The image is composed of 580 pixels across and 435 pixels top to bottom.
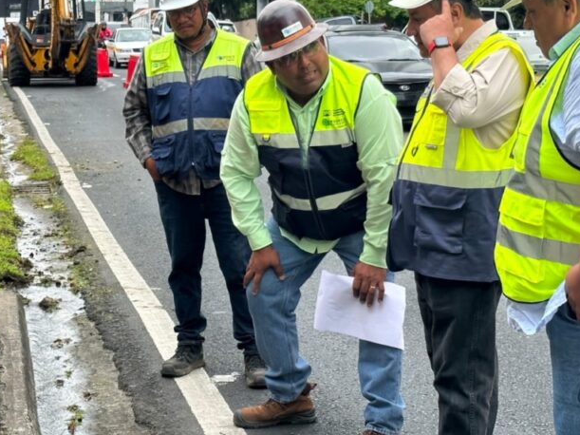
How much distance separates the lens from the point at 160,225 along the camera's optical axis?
33.4 feet

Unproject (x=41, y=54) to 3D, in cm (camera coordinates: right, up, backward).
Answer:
(-572, 375, -2633)

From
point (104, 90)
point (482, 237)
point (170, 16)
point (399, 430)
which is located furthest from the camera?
point (104, 90)

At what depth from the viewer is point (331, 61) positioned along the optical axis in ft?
15.7

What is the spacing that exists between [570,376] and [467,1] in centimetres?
148

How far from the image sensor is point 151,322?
22.9 feet

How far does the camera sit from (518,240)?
3.08 m

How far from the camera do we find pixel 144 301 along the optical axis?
7483 millimetres

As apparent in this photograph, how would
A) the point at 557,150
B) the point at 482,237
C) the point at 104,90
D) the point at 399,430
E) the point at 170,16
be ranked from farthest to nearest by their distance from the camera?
the point at 104,90 > the point at 170,16 > the point at 399,430 > the point at 482,237 > the point at 557,150

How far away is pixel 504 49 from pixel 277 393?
6.92 ft

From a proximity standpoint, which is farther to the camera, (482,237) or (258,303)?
(258,303)

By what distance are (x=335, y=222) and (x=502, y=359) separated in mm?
1844

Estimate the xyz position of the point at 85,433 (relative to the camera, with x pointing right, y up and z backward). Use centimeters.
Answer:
(-94, -100, -526)

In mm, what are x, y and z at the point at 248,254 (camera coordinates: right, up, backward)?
(-218, -191, -6015)

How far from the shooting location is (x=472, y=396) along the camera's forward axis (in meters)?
4.06

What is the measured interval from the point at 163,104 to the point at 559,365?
11.0ft

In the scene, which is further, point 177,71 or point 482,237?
point 177,71

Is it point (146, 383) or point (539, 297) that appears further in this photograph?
point (146, 383)

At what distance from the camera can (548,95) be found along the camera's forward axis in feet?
9.58

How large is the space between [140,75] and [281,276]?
161 centimetres

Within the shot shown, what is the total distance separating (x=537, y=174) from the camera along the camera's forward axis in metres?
2.97

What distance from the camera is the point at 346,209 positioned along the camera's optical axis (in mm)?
4857

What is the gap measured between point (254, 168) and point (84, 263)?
386 cm
